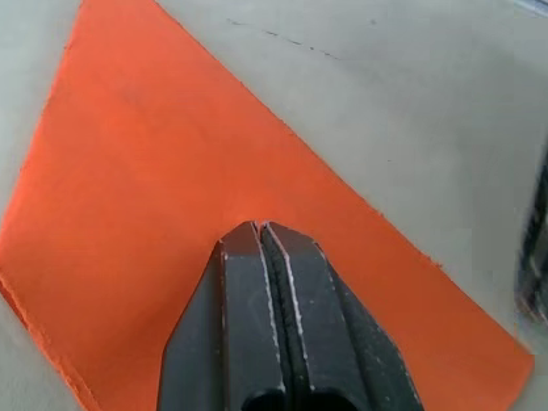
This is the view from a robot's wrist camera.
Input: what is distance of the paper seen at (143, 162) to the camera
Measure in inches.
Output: approx. 4.2 inches
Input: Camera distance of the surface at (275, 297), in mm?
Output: approx. 69 millimeters
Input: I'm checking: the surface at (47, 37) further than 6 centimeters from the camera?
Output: yes
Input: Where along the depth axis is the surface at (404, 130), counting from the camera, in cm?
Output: approx. 14.1 centimeters
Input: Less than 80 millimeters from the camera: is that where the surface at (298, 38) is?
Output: no
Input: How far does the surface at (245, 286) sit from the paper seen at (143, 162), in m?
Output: approx. 0.049 meters
